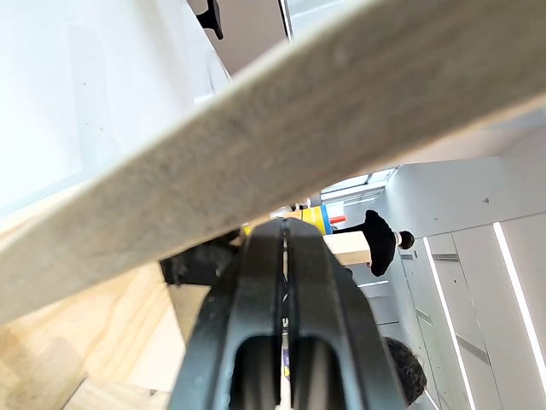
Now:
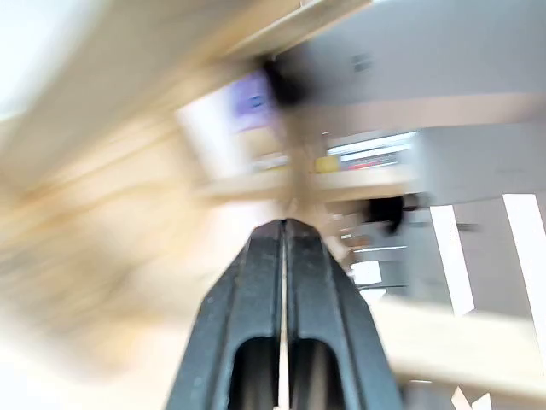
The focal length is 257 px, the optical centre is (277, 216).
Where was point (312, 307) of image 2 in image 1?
on the gripper
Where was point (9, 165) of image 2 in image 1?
out of view
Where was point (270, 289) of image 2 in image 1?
on the gripper
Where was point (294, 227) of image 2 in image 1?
on the gripper
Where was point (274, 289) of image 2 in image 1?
on the gripper
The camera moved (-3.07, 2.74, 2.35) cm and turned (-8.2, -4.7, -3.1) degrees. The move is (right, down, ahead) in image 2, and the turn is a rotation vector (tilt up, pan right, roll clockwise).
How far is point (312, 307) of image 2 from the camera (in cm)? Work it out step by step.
Match in image 1: it moves with the camera, so can't triangulate
Estimated depth ≈ 5.8 cm
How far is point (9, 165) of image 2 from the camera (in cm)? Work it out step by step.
Match in image 1: out of view, so can't triangulate
Estimated depth ≈ 11.2 cm
